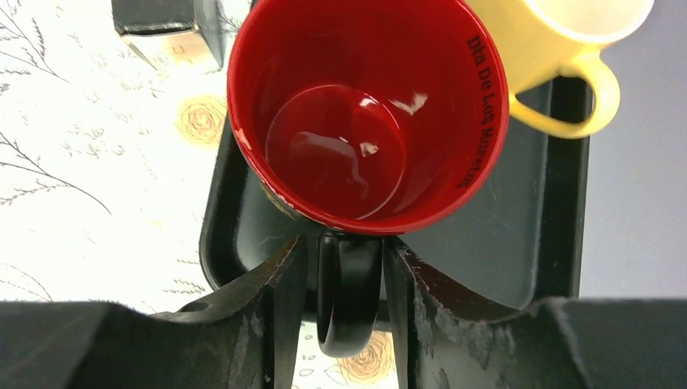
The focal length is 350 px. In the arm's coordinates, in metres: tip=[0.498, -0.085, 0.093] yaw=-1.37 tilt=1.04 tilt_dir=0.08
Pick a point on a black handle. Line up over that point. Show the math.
Black handle: at (348, 300)
Where the gripper would land: (345, 241)
Error right in the picture ≈ -0.001 m
Error up in the picture ≈ -0.022 m
Picture right, in the arm's axes = (cos(yaw), sin(yaw)) = (cos(-1.37), sin(-1.37)) = (0.199, -0.980)
Picture up, in the arm's axes = (-sin(yaw), cos(yaw)) = (0.980, 0.199)
Move = error right × picture right + error up × picture up = -0.001 × (0.199, -0.980) + (-0.022) × (0.980, 0.199) = (-0.022, -0.003) m
New position = tip + move = (0.498, -0.085) + (-0.022, -0.003) = (0.476, -0.088) m
Distance to move = √((-0.022)² + (-0.003)²) = 0.022 m
Lined up before moving (within 0.02 m)? 0.022 ≥ 0.02, so no
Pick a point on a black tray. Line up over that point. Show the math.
Black tray: at (503, 234)
Where the gripper would land: (345, 241)
Error right in the picture ≈ 0.131 m
Error up in the picture ≈ 0.008 m
Picture right, in the arm's axes = (cos(yaw), sin(yaw)) = (cos(-1.37), sin(-1.37)) = (0.199, -0.980)
Picture up, in the arm's axes = (-sin(yaw), cos(yaw)) = (0.980, 0.199)
Move = error right × picture right + error up × picture up = 0.131 × (0.199, -0.980) + 0.008 × (0.980, 0.199) = (0.034, -0.127) m
New position = tip + move = (0.498, -0.085) + (0.034, -0.127) = (0.532, -0.212) m
Distance to move = √(0.034² + (-0.127)²) = 0.131 m
Lined up before moving (within 0.02 m)? 0.131 ≥ 0.02, so no
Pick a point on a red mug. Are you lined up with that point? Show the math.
Red mug: at (364, 121)
Where the gripper would land: (345, 241)
Error right in the picture ≈ 0.012 m
Error up in the picture ≈ 0.057 m
Picture right, in the arm's axes = (cos(yaw), sin(yaw)) = (cos(-1.37), sin(-1.37)) = (0.199, -0.980)
Picture up, in the arm's axes = (-sin(yaw), cos(yaw)) = (0.980, 0.199)
Move = error right × picture right + error up × picture up = 0.012 × (0.199, -0.980) + 0.057 × (0.980, 0.199) = (0.058, 0.000) m
New position = tip + move = (0.498, -0.085) + (0.058, 0.000) = (0.556, -0.085) m
Distance to move = √(0.058² + 0.000²) = 0.058 m
Lined up (within 0.02 m)? 0.058 ≥ 0.02, so no
